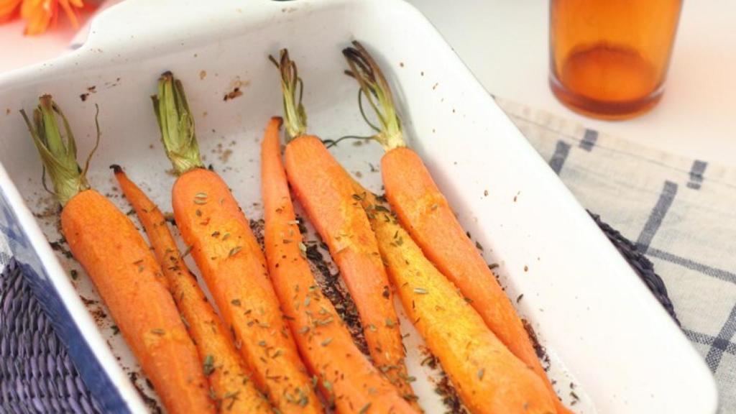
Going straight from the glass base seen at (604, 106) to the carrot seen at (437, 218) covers 15.4 cm.
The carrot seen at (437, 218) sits 69.9 cm from the camera.
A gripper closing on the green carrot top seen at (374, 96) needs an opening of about 1.5 cm.
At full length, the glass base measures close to 5.0 cm.
